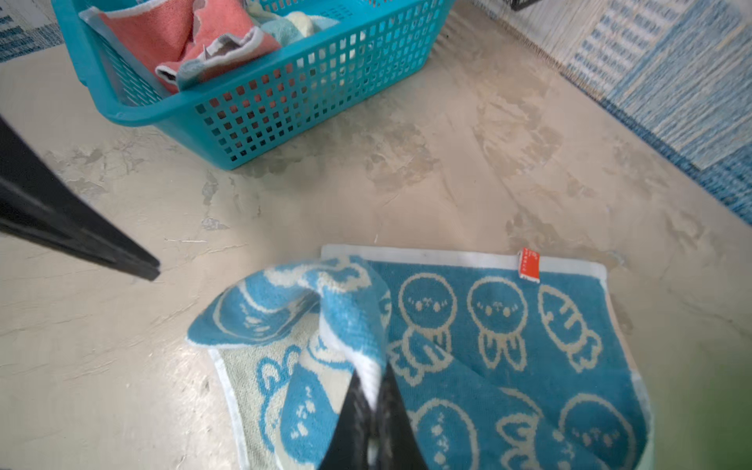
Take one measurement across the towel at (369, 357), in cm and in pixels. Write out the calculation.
Physical size ≈ 33.1 cm
Edges: (214, 356), (630, 359)
Size in pixels = sqrt((630 - 214)^2 + (359 - 356)^2) = 416 px
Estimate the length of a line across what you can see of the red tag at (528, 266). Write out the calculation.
Physical size ≈ 2.7 cm
Edges: (528, 249), (528, 280)
Size in pixels = 280 - 249 = 31 px
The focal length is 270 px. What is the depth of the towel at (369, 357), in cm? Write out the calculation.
Distance = focal length * physical size / size in pixels = 270 * 33.1 / 416 = 21.5 cm
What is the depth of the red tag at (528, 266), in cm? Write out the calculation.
Distance = focal length * physical size / size in pixels = 270 * 2.7 / 31 = 23.5 cm
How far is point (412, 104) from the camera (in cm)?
32.5
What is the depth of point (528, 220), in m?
0.26
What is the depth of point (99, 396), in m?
0.20
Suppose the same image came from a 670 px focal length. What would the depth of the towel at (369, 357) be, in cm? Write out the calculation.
Distance = focal length * physical size / size in pixels = 670 * 33.1 / 416 = 53.3 cm
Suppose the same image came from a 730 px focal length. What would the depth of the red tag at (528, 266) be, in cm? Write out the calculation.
Distance = focal length * physical size / size in pixels = 730 * 2.7 / 31 = 63.6 cm
